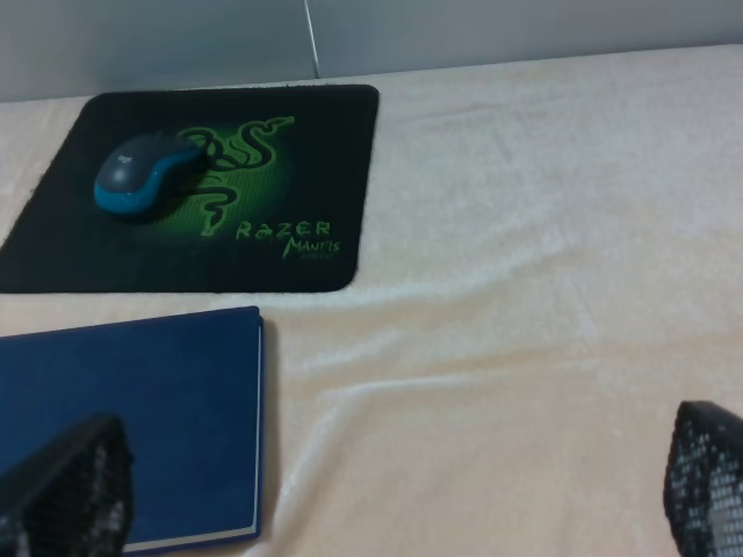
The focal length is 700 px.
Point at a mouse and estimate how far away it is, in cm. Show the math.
Location: (135, 182)
Endpoints: (119, 146), (168, 195)
Size in the image = √((168 − 119)² + (195 − 146)²) = 69 px
True size ≈ 5.6 cm
Distance from the camera = focal length × true size / size in the image = 700 × 5.6 / 69 = 56.8 cm
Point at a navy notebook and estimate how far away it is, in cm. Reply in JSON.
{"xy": [181, 376], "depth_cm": 43.2}
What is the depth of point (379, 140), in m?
0.610
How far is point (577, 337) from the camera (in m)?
0.444
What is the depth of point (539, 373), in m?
0.427
